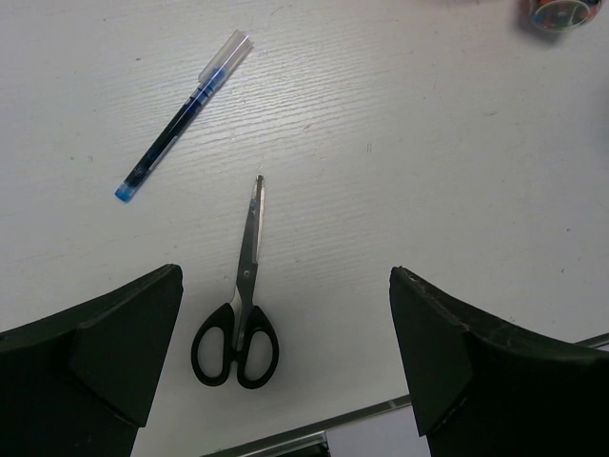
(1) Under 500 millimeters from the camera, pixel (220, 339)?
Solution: Yes.
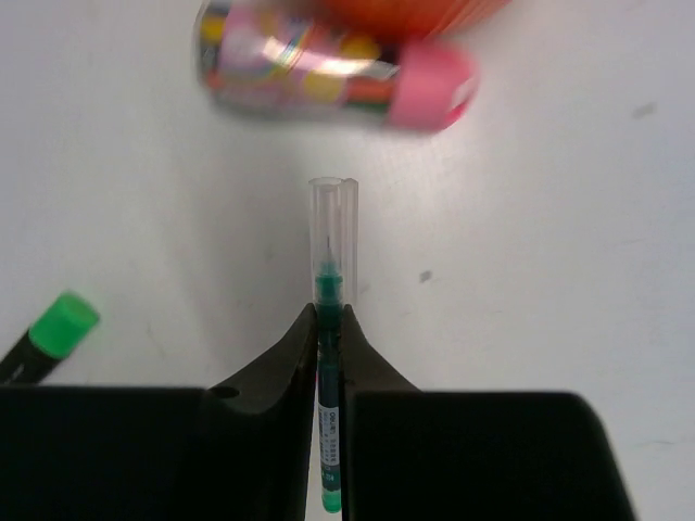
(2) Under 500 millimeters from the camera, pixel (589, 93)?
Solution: Yes.
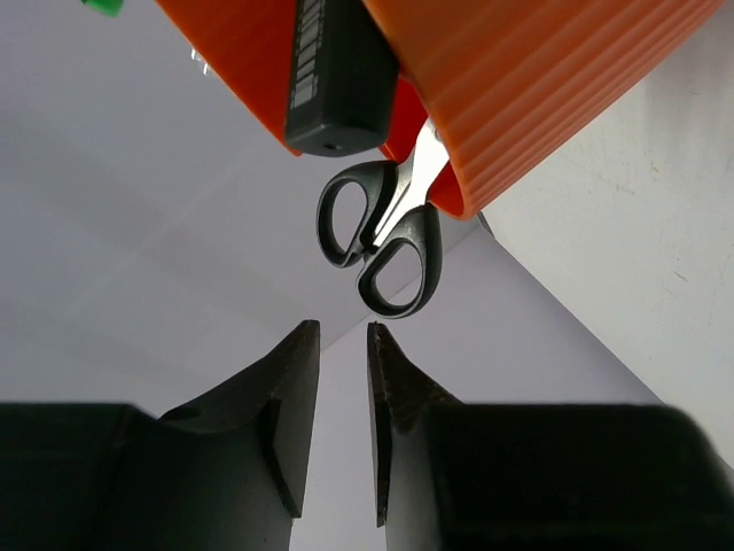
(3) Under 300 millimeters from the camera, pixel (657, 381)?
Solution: No.
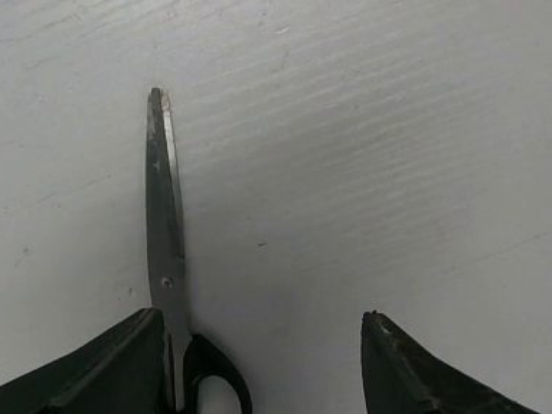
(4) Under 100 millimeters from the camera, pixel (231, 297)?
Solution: No.
